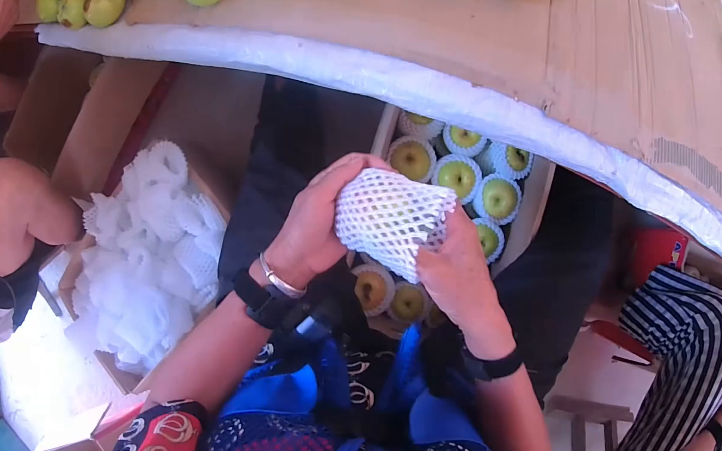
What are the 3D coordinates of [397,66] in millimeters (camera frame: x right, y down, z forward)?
(39, -164, 353)

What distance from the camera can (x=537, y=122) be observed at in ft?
1.14

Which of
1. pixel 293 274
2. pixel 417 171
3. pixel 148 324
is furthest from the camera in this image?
pixel 417 171

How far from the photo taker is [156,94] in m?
0.77

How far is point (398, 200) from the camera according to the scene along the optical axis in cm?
28.4

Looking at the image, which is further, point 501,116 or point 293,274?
point 501,116

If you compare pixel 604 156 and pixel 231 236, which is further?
pixel 231 236

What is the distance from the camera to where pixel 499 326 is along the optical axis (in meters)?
0.28

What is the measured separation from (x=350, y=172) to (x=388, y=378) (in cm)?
19.6

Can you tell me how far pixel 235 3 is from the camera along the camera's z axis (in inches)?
14.10

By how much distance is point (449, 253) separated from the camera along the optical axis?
0.29 metres

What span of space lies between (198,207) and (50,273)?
77.7cm

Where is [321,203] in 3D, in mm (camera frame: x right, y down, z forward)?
(-33, -18, 308)

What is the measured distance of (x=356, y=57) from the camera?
0.35 m

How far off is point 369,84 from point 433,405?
31.6 centimetres

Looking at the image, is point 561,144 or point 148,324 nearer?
point 561,144

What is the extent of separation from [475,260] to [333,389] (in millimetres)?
174

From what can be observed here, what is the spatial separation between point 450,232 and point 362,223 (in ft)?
0.24

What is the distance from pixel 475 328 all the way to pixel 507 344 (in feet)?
0.12

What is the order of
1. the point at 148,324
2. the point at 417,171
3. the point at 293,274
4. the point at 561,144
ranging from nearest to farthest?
the point at 293,274
the point at 561,144
the point at 148,324
the point at 417,171

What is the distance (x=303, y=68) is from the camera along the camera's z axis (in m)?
0.36

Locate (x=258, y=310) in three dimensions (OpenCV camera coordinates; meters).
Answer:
(-0.088, 0.074, 0.302)

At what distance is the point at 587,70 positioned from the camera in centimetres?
33.8
